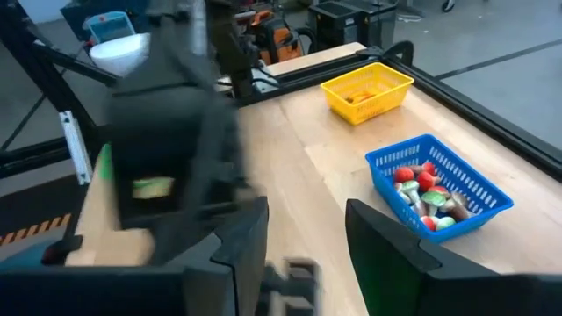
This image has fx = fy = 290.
lateral correction for the blue basket at (420, 149):
Right
the blue basket at (420, 149) depth along approach from the gripper tips:
12.7 in
